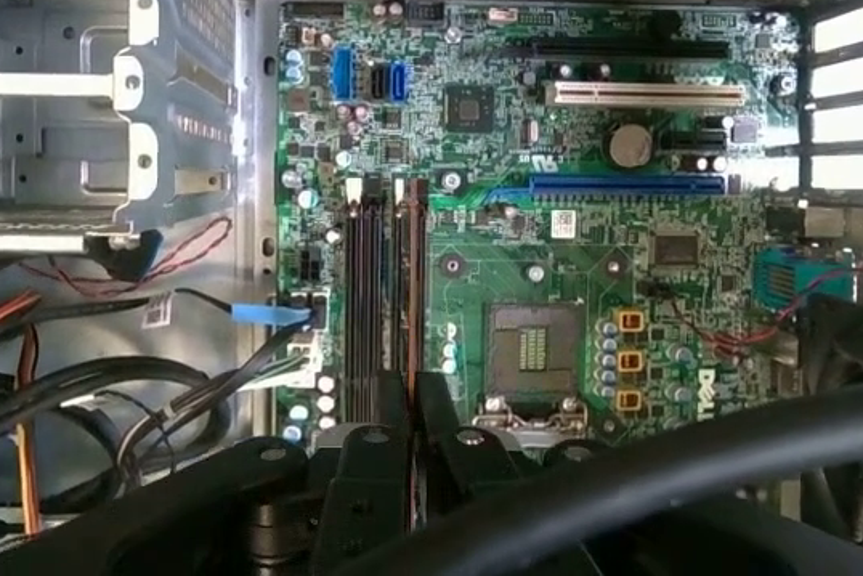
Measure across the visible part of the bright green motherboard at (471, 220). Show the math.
Actual span: about 22.9 cm
Opposite edges: (279, 214), (763, 230)
Apparent span = sqrt((763 - 279)^2 + (230 - 214)^2) = 484 px
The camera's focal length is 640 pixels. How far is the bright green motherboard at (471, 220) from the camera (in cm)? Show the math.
Depth = focal length * actual span / apparent span = 640 * 22.9 / 484 = 30.3 cm
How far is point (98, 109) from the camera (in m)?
0.300
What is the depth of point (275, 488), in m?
0.102
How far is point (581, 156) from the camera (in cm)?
29.3
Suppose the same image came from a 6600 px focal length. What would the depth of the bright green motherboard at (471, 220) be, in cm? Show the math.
Depth = focal length * actual span / apparent span = 6600 * 22.9 / 484 = 312.3 cm
